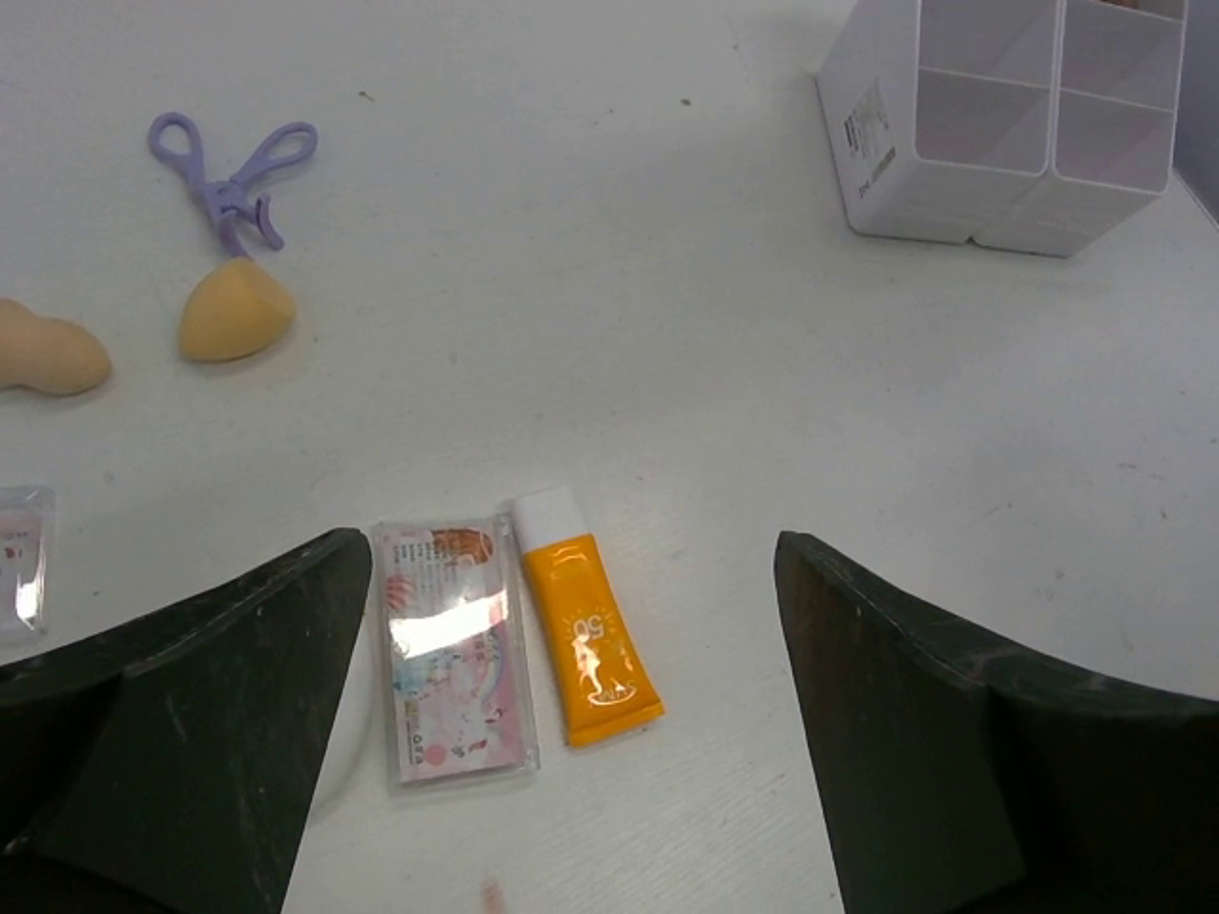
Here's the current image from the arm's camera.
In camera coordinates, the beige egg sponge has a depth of 337 millimetres.
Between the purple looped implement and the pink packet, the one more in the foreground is the pink packet.
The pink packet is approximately 62 millimetres in width.
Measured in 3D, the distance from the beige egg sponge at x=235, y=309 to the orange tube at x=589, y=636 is 219 millimetres.
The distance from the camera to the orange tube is 341 millimetres.
